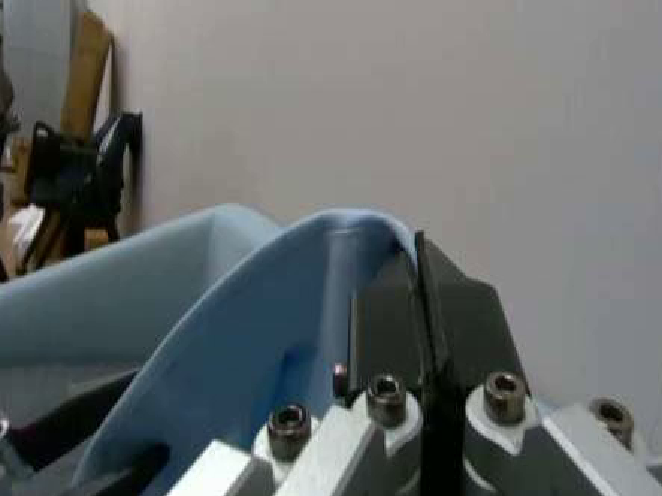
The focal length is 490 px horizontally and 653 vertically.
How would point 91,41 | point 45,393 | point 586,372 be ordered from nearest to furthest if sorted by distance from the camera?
point 586,372 → point 45,393 → point 91,41

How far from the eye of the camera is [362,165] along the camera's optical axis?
1.031 metres

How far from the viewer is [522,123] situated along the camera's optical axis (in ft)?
2.306

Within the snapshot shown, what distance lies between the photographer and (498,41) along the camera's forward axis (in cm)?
74.6

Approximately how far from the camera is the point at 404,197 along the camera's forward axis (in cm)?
91.6

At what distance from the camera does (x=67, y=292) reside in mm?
1160

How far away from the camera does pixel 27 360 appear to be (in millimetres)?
1118

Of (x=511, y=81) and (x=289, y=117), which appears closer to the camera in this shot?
(x=511, y=81)

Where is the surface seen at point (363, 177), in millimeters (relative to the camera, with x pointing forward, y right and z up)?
(1025, 71, 111)

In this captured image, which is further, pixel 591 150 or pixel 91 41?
pixel 91 41

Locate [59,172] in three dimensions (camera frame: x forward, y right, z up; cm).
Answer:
(253.4, -135.7, 28.1)

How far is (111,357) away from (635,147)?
1138 mm

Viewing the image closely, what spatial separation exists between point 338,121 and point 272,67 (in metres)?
0.375

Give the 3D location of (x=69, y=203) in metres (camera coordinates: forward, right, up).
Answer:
(2.462, -1.272, 0.159)

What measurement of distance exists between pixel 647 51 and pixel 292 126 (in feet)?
2.882

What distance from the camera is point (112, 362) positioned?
3.947ft

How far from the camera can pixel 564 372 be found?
0.630 meters

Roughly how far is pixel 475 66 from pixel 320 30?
51.2cm

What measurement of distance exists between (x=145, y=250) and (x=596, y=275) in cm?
104.0

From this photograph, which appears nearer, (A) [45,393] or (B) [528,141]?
(B) [528,141]

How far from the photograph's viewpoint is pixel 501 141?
2.412 feet

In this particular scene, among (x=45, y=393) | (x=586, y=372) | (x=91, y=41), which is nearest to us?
(x=586, y=372)

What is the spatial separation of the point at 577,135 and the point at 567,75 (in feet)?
0.217
